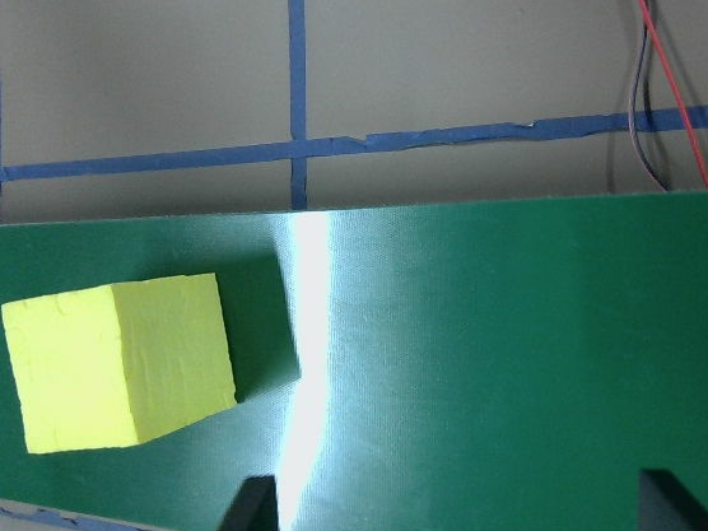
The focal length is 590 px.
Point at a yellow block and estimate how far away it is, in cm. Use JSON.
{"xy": [121, 378], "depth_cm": 22.5}
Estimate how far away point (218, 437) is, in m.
0.274
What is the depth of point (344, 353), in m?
0.254
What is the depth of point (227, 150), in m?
0.353
